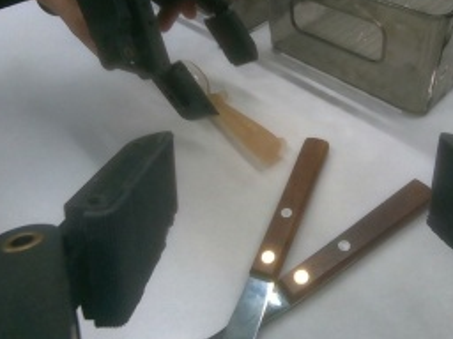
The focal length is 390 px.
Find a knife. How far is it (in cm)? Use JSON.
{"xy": [406, 203], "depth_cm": 20.5}
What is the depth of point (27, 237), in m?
0.065
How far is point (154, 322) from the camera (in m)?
0.183
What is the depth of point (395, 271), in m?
0.190
